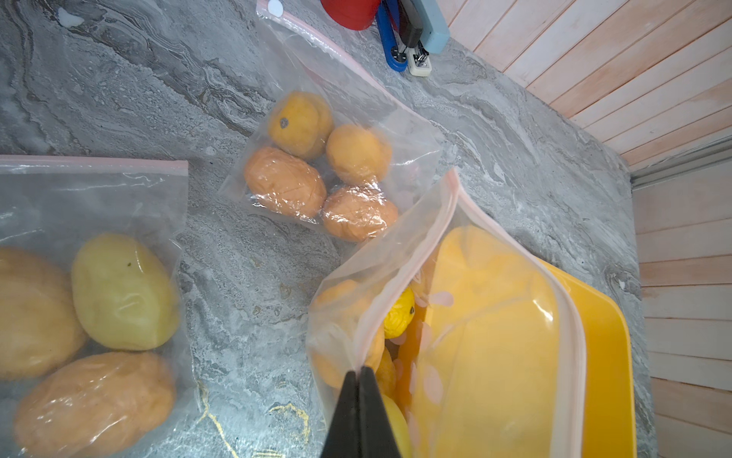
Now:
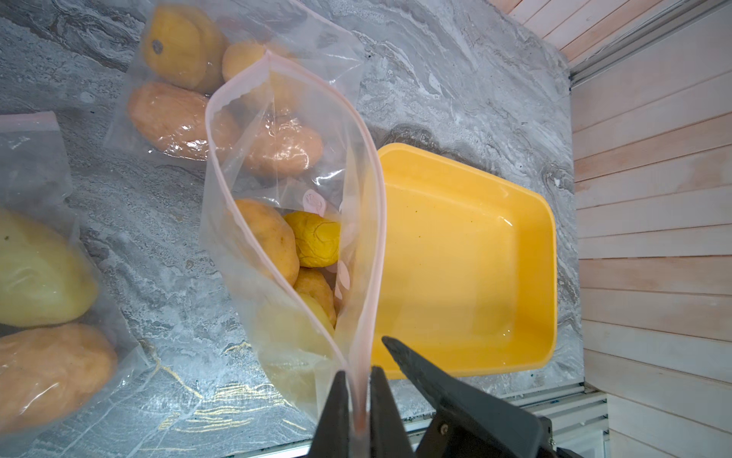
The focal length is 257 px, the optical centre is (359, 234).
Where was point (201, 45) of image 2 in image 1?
[316, 124]
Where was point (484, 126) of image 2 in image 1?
[545, 217]
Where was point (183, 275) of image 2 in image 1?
[249, 320]
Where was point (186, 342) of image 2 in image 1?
[237, 392]
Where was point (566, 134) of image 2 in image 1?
[629, 235]
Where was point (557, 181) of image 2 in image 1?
[622, 283]
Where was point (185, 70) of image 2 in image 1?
[298, 141]
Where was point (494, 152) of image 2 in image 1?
[555, 243]
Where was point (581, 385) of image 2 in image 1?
out of view
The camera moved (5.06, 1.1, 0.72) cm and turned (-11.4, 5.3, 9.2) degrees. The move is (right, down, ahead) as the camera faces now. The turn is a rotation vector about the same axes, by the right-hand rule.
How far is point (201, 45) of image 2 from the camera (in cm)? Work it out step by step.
Match in image 1: (316, 124)
Lens distortion: small, but non-square pixels can throw off triangulation
Estimated depth ~ 21.8 cm
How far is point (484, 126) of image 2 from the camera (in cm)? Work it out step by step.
Match in image 1: (545, 217)
Lens distortion: small
Corrected for the turn = (545, 217) rotated by (11.4, -5.3, -9.2) degrees = (509, 139)
Shift in x = 509 - 484 = 25 px
Pixels from centre = 509 - 359 = 150 px
Depth = (focal length * move right - pixels from centre * move ahead) / shift = (257 * 5.06 - 150 * 0.72) / 25 = (1300.42 - 108) / 25 = 1192.42 / 25 = 47.7 cm
